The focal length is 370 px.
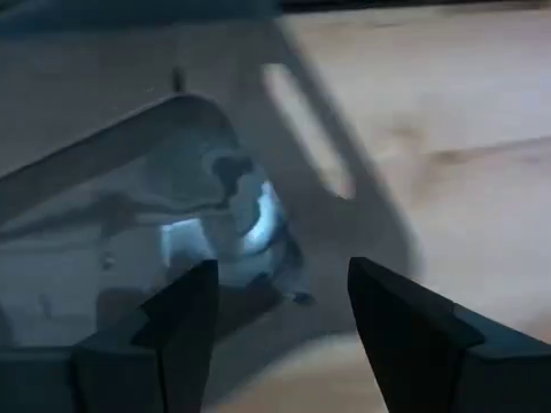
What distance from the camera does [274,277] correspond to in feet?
0.640

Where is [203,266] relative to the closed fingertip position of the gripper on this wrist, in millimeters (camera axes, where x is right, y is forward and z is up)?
(-21, -11, 4)

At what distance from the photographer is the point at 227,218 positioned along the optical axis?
0.640 ft

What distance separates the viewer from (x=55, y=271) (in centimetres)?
16.8

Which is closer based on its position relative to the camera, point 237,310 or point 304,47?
point 237,310

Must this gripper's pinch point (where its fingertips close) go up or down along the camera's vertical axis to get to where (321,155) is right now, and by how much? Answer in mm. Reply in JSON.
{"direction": "up", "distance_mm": 50}

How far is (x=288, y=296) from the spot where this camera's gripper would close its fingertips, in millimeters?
89

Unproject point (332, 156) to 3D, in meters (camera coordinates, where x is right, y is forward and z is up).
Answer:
(0.033, 0.222, 0.029)

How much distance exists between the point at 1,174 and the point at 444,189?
24.5 centimetres

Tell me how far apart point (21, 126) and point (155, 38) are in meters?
0.087

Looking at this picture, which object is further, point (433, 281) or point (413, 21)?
point (413, 21)

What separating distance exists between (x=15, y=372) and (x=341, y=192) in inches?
7.70

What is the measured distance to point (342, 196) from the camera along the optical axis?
21.7 cm

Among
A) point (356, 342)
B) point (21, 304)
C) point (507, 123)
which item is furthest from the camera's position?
point (507, 123)

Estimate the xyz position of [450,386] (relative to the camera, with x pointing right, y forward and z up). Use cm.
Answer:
(2.9, 6.3, -3.0)

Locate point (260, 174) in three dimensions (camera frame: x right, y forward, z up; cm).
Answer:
(-0.9, 20.6, 1.7)

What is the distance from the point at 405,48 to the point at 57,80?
213mm

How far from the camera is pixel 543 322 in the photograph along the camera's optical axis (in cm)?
23.0

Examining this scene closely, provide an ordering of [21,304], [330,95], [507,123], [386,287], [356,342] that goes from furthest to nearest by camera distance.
[507,123], [330,95], [356,342], [21,304], [386,287]

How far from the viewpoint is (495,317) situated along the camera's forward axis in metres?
0.223

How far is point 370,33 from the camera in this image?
0.817ft

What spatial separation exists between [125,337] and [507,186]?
0.843ft

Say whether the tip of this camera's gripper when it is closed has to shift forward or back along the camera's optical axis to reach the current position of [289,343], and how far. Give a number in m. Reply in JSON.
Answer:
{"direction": "forward", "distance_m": 0.080}

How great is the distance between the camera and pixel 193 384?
0.076m

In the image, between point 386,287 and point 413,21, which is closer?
point 386,287

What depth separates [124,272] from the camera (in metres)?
0.176

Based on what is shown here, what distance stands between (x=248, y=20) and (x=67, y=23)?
10.3 cm
